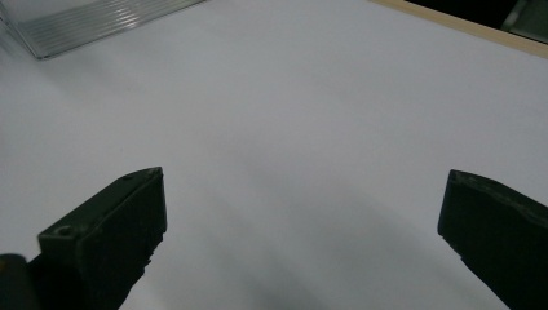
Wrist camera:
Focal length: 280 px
The spot at (31, 93) and the spot at (339, 261) differ in depth, and the closer of them is the spot at (339, 261).
From the viewpoint, the spot at (418, 38) is farther than the spot at (312, 211) by approximately six inches.
From the lens, the spot at (437, 215) is about seven inches away.
The spot at (344, 247) sits six inches from the camera.
The camera sees the spot at (159, 270) at a depth of six inches.
